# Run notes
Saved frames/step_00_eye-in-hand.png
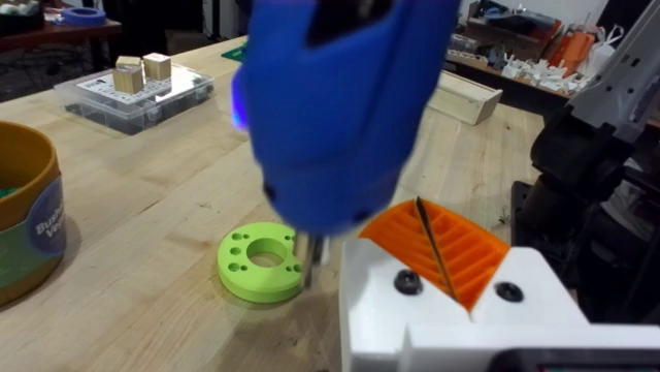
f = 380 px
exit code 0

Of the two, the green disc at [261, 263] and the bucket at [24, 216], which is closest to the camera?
The bucket

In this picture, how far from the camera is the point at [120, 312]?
Around 30.2 cm

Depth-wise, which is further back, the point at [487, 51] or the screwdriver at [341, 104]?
The point at [487, 51]

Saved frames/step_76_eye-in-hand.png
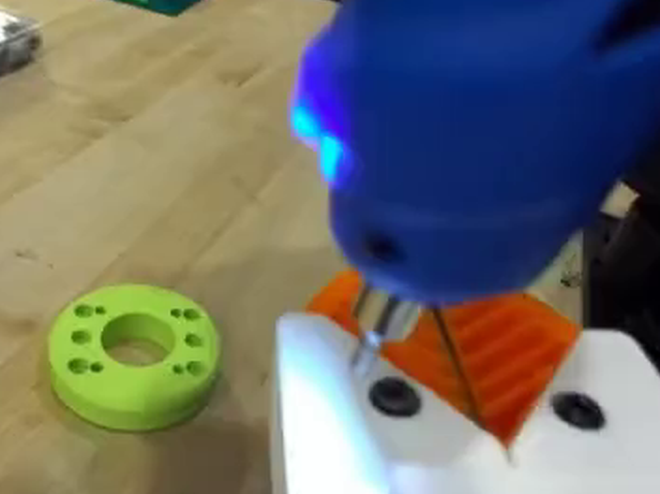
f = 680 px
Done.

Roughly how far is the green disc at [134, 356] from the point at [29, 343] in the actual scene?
Around 5.7 cm

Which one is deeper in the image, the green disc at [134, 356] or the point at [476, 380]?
The green disc at [134, 356]

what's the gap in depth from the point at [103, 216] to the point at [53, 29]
Around 24.1 cm

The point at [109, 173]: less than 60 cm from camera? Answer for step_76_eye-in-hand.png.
Yes

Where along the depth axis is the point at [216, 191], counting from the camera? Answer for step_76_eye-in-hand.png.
Around 51.4 cm

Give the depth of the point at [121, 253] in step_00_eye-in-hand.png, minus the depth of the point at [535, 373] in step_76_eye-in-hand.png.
22.1 cm

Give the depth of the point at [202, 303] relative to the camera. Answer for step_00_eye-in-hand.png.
Around 32.3 cm

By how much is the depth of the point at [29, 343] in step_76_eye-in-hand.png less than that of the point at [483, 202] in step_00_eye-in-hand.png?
17.5 cm

